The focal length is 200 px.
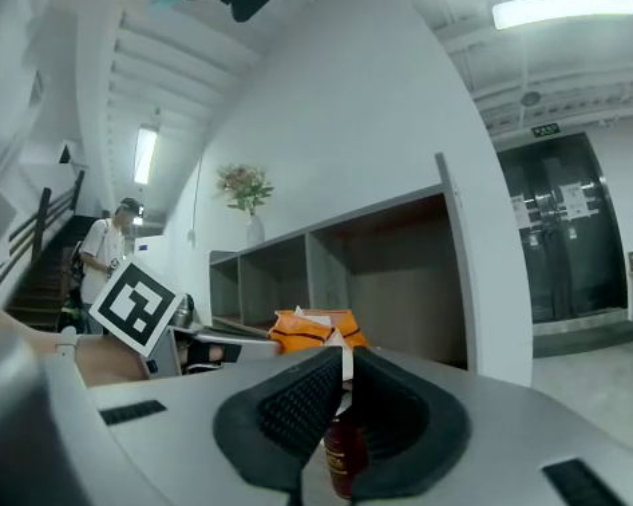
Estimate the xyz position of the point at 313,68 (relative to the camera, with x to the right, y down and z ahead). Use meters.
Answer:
(-0.039, -0.749, 0.655)

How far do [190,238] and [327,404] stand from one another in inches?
79.17

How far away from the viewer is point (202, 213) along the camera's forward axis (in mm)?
1498

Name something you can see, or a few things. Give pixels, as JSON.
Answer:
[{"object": "small dark-red bottle", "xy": [341, 451]}]

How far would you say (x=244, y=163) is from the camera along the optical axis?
98.1 cm

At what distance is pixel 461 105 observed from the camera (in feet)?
0.95

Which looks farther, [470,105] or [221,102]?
[221,102]

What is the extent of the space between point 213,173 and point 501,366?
1767mm

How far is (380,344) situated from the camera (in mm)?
395

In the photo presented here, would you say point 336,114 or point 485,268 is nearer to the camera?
point 485,268

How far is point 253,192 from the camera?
2.131 ft

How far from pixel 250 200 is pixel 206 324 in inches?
41.90

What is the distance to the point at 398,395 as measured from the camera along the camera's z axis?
6.6 cm

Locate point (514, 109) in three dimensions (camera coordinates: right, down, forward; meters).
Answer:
(2.175, -1.661, 1.303)

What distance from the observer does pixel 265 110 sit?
90.0 cm

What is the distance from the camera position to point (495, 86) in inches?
43.88

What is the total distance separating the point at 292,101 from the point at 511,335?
101.5 cm
